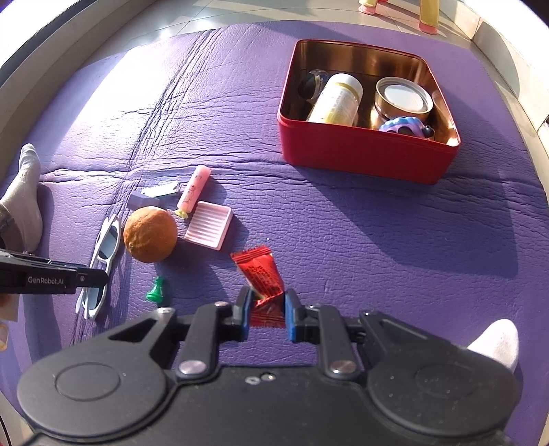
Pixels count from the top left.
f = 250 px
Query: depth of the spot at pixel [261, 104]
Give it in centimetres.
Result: Maybe 31.4 cm.
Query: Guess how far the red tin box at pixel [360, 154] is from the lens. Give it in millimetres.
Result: 227 mm from the camera.
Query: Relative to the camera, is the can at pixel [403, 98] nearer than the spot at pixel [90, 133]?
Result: Yes
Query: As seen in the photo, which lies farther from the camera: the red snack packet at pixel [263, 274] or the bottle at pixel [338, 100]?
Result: Probably the bottle.
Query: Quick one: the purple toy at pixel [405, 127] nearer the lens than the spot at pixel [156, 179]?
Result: Yes
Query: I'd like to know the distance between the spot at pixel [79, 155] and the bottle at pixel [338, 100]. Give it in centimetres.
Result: About 43.0 cm.
